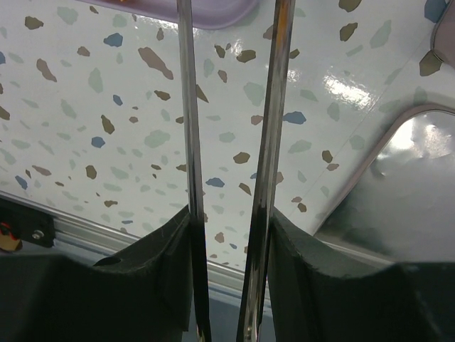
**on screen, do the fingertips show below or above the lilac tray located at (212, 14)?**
below

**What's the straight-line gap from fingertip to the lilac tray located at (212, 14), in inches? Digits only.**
5.0

